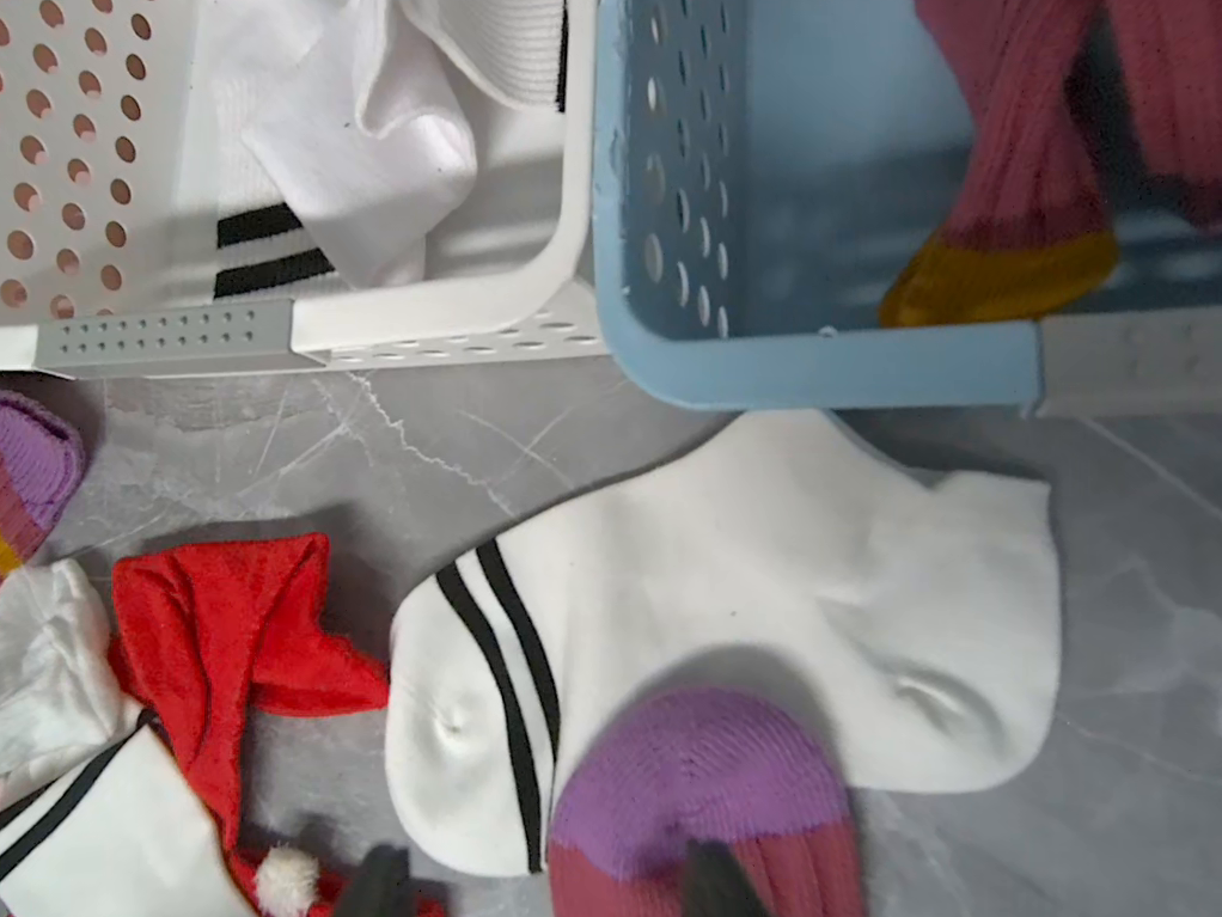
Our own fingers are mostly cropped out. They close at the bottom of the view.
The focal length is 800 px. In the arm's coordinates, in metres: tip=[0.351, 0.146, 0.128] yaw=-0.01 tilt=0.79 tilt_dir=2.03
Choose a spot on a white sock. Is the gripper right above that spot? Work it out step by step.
White sock: pixel (777, 570)
Spot straight below the gripper: (708, 765)
Error right in the image ≈ 0.015 m
Error up in the image ≈ 0.041 m
Image right, in the arm's axes = (cos(yaw), sin(yaw)) = (cos(-0.01), sin(-0.01)) = (1.000, -0.010)
Image up, in the arm's axes = (-sin(yaw), cos(yaw)) = (0.010, 1.000)
Move = error right × image right + error up × image up = 0.015 × (1.000, -0.010) + 0.041 × (0.010, 1.000) = (0.015, 0.041) m
Target = tip + move = (0.351, 0.146) + (0.015, 0.041) = (0.366, 0.187) m
Length of the move = √(0.015² + 0.041²) = 0.044 m
Lined up (within 0.02 m)? 0.044 ≥ 0.02, so no
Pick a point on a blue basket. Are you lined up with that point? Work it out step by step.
Blue basket: pixel (786, 127)
Spot straight below the gripper: (708, 765)
Error right in the image ≈ 0.025 m
Error up in the image ≈ 0.149 m
Image right, in the arm's axes = (cos(yaw), sin(yaw)) = (cos(-0.01), sin(-0.01)) = (1.000, -0.010)
Image up, in the arm's axes = (-sin(yaw), cos(yaw)) = (0.010, 1.000)
Move = error right × image right + error up × image up = 0.025 × (1.000, -0.010) + 0.149 × (0.010, 1.000) = (0.026, 0.149) m
Target = tip + move = (0.351, 0.146) + (0.026, 0.149) = (0.377, 0.295) m
Length of the move = √(0.026² + 0.149²) = 0.151 m
Lined up (within 0.02 m)? 0.151 ≥ 0.02, so no
